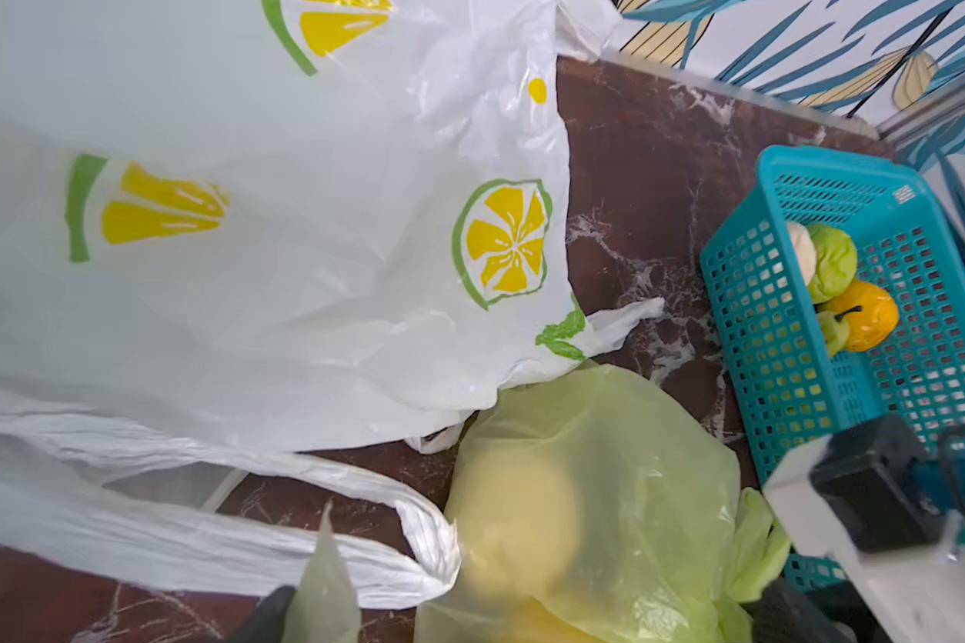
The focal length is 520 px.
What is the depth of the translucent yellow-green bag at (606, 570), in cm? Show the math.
Physical size ≈ 14.9 cm
Endpoints: (462, 570), (779, 570)
Size in pixels = 779 − 462 = 317 px
Distance = focal length × physical size / size in pixels = 520 × 14.9 / 317 = 24.4 cm
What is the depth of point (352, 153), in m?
0.227
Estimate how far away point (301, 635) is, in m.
0.091
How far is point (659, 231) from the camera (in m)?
0.459
